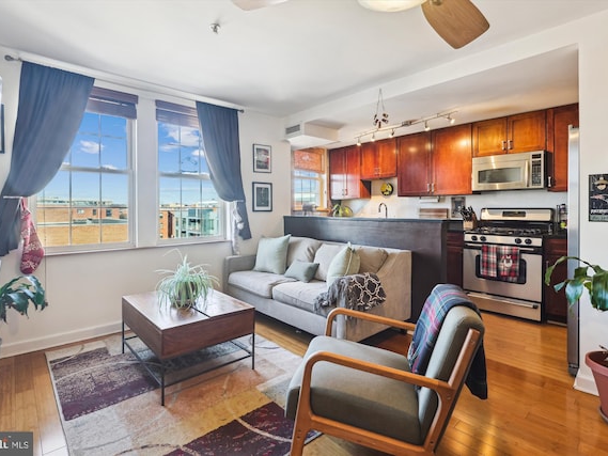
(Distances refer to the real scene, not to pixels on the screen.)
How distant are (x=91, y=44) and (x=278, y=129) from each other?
2.50 metres

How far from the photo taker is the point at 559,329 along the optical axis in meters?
3.49

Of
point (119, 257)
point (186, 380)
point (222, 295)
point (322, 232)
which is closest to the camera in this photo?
point (186, 380)

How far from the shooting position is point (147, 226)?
360cm

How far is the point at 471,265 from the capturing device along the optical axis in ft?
13.8

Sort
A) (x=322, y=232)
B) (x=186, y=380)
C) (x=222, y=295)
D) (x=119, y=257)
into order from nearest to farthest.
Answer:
(x=186, y=380), (x=222, y=295), (x=119, y=257), (x=322, y=232)

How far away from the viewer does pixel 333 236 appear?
4183mm

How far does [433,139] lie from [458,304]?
3853 millimetres

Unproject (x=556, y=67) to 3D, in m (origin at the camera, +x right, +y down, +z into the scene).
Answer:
(2.07, -1.31, 2.72)

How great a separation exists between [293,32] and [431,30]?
3.31 ft

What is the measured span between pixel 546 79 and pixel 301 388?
3.34 metres

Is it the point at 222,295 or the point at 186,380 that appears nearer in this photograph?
the point at 186,380

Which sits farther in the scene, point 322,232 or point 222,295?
point 322,232

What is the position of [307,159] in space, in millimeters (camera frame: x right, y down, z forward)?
(54, -1188, 5731)

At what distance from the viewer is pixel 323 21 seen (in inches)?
92.0

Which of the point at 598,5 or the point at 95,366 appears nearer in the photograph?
the point at 598,5

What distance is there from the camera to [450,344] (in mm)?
1340

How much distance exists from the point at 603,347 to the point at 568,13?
2.22 m

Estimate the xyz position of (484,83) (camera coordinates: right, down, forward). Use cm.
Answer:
(167, -134, 307)

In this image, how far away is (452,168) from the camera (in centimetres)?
460

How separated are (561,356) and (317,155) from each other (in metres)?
4.39

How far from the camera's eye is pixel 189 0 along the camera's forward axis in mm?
2103

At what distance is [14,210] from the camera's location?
2765 mm
